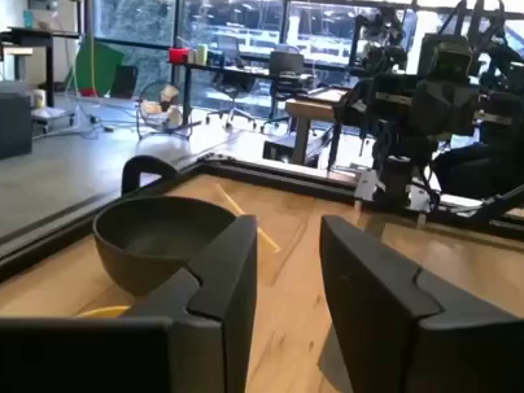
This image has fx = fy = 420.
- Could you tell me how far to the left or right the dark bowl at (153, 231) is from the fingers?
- Left by 131 millimeters.
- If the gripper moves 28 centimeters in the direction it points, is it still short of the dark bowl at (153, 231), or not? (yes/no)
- Yes.
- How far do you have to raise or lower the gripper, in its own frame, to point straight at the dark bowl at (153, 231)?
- Down by 194 millimeters.
